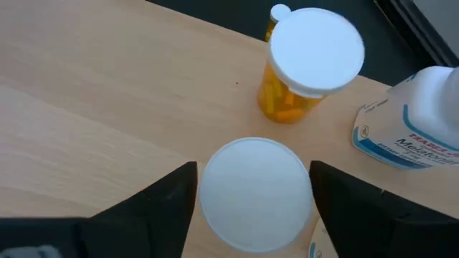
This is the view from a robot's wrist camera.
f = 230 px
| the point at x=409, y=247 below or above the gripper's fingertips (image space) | Below. |
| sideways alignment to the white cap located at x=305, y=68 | 2.4 cm to the right. |
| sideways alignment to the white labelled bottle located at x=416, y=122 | 8.0 cm to the right. |
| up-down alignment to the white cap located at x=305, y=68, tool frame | 4.5 cm up. |
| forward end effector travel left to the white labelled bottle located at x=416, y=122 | 1.1 cm. |
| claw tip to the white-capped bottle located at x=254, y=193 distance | 1.9 cm. |
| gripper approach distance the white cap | 1.5 cm. |
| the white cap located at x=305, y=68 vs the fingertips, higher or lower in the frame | Higher. |
